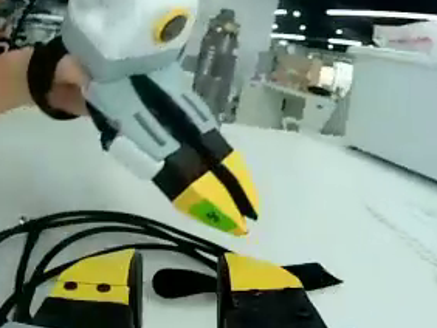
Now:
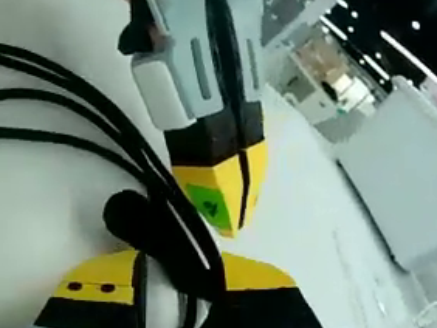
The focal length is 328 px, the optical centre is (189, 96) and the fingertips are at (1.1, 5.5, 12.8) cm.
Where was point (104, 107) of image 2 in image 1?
[126, 219]
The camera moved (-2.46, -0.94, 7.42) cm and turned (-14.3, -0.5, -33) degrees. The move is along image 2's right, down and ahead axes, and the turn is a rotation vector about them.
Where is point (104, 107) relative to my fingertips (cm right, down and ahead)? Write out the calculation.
In image 1: (126, 219)
Lens distortion: too large to triangulate
Depth by eye ≈ 16.8 cm
Right of the camera ≈ -4.5 cm
Down from the camera ≈ 0.6 cm
From the fingertips = (right, down, depth) - fingertips = (-4.5, 0.6, 16.8) - (1.1, 5.5, 12.8) = (-5.6, -4.9, 4.0) cm
Would closing now pinch that exact spot? no
